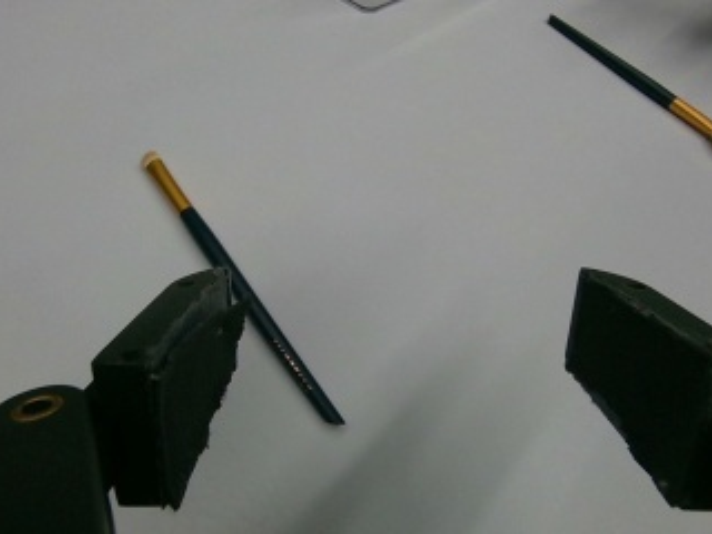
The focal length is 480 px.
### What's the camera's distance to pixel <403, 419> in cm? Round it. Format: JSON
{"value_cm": 17}

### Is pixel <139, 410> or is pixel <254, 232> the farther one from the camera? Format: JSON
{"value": "pixel <254, 232>"}

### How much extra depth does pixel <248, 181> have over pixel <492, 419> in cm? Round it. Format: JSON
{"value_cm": 6}

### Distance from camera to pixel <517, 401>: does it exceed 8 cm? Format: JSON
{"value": true}

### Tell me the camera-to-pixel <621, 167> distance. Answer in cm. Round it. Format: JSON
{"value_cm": 25}

